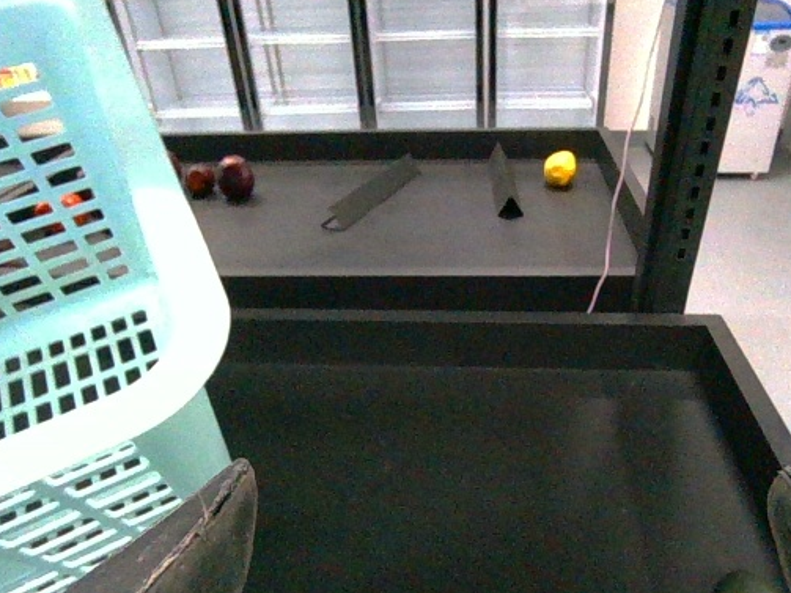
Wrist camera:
Distance from the jaw tips to the basket at pixel [95, 316] along the approach axis? 10.8 in
For alignment with the basket at pixel [95, 316], would you move the gripper left or right? left
